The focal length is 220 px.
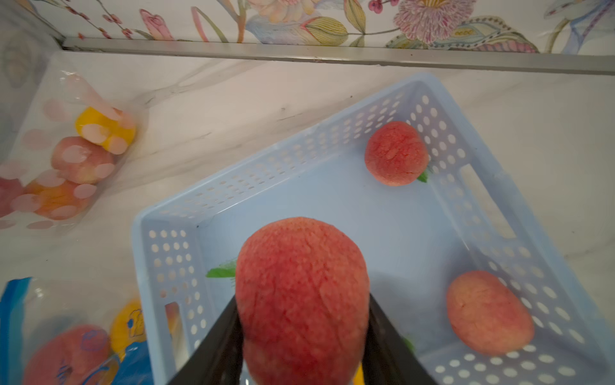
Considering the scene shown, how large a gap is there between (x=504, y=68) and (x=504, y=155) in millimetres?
113

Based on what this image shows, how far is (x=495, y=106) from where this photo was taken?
264 mm

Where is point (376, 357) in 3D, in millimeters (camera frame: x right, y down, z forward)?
(26, 56, 74)

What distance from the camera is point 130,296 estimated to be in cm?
29.5

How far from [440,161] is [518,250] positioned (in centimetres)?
9.4

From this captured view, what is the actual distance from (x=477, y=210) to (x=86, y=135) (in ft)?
1.52

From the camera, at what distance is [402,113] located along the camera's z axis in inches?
9.27

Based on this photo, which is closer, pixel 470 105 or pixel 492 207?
pixel 492 207

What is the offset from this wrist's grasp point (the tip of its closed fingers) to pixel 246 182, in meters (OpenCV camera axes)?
(-0.062, -0.053, 0.150)

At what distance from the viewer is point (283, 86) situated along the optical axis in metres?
0.33

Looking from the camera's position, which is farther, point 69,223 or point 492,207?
point 69,223

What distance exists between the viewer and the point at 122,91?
38.0 centimetres

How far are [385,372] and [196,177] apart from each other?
1.030 ft

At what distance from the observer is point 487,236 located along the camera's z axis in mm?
207

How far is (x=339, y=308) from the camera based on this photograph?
69mm

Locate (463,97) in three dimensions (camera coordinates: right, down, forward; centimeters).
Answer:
(20.8, -10.3, 27.3)

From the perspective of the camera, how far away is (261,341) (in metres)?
0.07

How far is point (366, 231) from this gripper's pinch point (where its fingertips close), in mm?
180

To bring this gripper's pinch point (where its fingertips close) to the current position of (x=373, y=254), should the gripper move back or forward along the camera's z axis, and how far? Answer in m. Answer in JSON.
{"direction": "forward", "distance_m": 0.155}

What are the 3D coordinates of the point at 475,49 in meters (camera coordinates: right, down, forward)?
(0.253, -0.181, 0.310)

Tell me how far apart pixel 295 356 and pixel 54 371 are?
0.942 feet

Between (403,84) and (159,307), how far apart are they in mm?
311

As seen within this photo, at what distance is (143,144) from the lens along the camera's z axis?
346 millimetres

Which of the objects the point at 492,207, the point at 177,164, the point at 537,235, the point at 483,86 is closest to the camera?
the point at 537,235

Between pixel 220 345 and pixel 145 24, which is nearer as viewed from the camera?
pixel 220 345

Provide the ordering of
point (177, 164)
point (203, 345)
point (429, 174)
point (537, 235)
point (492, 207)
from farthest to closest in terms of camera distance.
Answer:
point (177, 164), point (429, 174), point (492, 207), point (537, 235), point (203, 345)

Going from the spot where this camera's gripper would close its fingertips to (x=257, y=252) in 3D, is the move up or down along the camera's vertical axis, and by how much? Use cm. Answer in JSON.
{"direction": "up", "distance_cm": 2.7}
